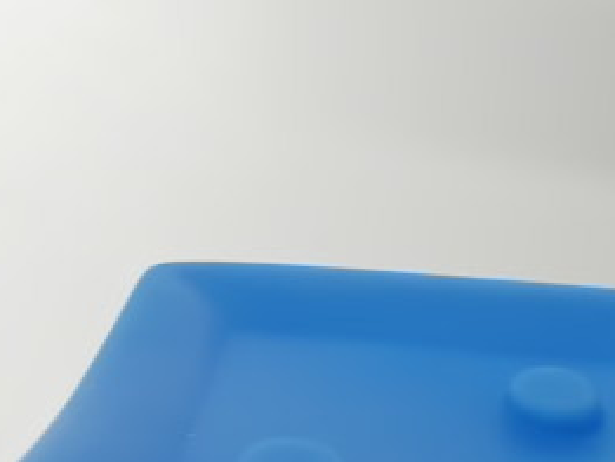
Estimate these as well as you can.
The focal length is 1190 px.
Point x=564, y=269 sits 11 in from the camera.
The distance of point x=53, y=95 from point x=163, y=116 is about 1 in.
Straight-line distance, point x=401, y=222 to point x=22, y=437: 4 in.
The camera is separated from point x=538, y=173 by 11 in.
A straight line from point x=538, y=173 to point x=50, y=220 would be 4 in long.
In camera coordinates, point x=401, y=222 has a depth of 11 in.
